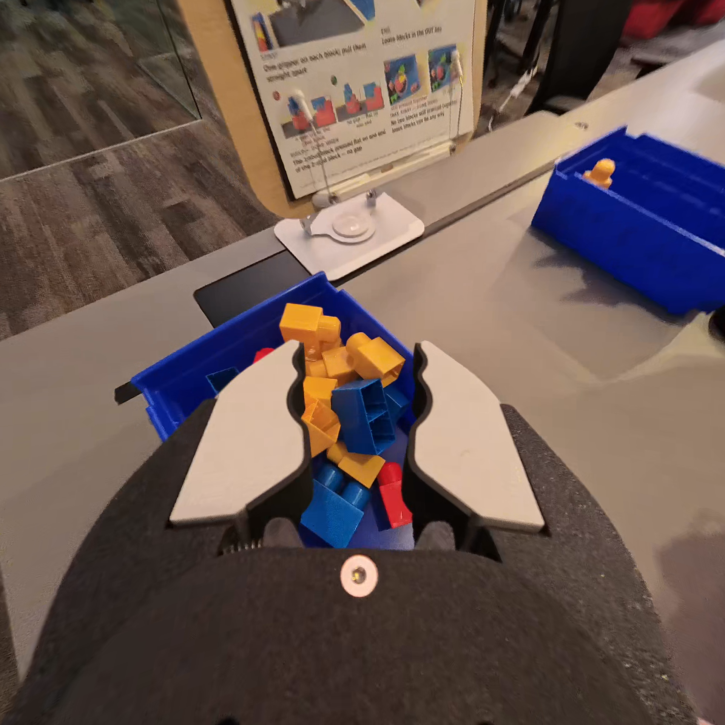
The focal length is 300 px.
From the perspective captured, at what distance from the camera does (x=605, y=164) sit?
0.47 m

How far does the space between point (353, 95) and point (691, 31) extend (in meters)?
5.48

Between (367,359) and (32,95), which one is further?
(32,95)

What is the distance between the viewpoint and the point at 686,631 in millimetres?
274

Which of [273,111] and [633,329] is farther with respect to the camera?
[633,329]

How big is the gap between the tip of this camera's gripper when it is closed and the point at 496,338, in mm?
340

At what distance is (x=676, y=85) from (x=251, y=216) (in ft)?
5.67

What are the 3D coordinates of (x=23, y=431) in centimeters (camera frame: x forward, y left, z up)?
(34.4, 38.3, -7.7)

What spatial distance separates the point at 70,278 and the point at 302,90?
1.72m

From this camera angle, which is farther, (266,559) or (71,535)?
(71,535)

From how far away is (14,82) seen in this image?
7.988 ft

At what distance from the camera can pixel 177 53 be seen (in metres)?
2.59

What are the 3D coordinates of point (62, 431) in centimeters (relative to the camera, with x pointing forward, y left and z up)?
(34.4, 33.9, -7.8)

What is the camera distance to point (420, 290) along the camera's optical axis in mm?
466

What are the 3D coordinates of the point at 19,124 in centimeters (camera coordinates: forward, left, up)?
(210.8, 237.7, 165.0)

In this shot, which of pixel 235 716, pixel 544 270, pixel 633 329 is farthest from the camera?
pixel 544 270

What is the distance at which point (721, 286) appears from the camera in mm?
389

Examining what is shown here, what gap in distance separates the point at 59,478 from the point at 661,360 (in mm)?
744

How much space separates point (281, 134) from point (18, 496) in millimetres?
452

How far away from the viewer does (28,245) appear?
152.2cm

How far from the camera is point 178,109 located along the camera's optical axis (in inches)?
88.42

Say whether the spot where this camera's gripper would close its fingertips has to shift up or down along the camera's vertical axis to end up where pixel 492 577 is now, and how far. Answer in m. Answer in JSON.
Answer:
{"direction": "down", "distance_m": 0.043}

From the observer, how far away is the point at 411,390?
0.31 meters

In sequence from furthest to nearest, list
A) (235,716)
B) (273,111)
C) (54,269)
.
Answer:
(54,269), (273,111), (235,716)

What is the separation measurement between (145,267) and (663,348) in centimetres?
184.2

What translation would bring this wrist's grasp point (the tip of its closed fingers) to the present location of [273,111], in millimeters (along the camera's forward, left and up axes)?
(142, 83, 228)

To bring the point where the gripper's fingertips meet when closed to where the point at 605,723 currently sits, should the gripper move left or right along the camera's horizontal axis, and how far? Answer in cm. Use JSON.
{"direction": "right", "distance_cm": 3.0}
